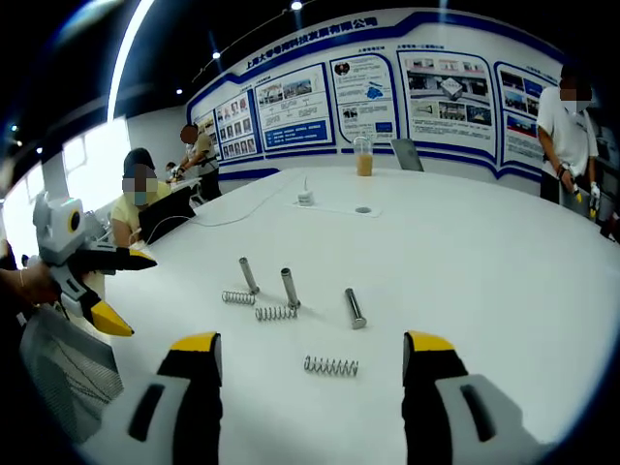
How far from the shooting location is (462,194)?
1.833 ft

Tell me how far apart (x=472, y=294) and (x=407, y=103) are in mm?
2068

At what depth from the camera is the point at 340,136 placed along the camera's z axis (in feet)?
7.019

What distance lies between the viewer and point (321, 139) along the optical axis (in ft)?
7.531

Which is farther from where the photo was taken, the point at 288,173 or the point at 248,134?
the point at 248,134

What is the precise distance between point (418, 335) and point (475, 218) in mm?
472

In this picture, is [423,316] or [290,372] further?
[423,316]

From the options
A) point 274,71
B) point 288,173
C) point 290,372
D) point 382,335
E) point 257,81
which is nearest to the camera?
point 290,372

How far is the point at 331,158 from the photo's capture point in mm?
2361

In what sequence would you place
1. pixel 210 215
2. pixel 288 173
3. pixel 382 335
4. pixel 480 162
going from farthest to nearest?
1. pixel 480 162
2. pixel 288 173
3. pixel 210 215
4. pixel 382 335

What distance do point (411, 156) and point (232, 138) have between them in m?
3.088

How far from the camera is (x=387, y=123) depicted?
1.775 m

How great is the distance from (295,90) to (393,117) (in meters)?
1.274

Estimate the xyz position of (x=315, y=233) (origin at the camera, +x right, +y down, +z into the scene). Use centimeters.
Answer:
(0.4, -1.2, 42.5)

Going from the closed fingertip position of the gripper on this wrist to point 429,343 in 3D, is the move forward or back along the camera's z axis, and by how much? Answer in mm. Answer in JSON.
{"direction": "back", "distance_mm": 35}

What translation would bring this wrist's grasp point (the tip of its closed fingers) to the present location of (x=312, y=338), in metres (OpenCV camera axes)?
(-0.005, 0.048, 0.082)

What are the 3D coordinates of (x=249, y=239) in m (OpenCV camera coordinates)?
(-0.143, 0.001, 0.439)

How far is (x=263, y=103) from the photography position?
7.837ft

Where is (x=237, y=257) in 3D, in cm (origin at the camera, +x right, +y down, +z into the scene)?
(-14.9, 3.5, 38.0)

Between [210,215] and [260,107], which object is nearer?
[210,215]

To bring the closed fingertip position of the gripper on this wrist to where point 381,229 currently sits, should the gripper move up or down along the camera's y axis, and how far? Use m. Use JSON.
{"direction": "up", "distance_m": 0.083}

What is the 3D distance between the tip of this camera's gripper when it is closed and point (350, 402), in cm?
8.8

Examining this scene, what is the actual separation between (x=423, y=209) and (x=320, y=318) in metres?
0.404

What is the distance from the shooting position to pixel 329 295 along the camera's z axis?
0.265 m

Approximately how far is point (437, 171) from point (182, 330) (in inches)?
89.05

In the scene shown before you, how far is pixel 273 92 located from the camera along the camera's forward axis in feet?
7.294

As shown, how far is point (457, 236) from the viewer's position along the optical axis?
1.115 feet
